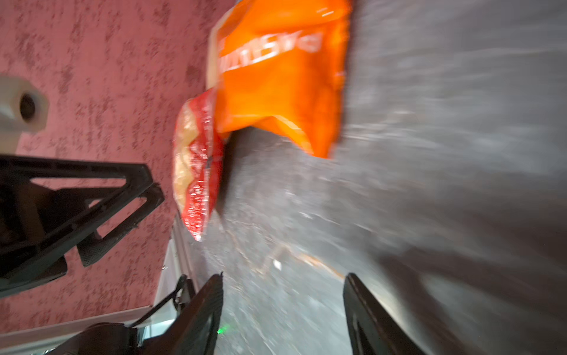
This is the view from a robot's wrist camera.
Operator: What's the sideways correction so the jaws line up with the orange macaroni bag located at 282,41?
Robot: Right 4 mm
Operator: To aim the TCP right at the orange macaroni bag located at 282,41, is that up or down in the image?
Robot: Up
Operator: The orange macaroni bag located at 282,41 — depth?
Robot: 143 mm
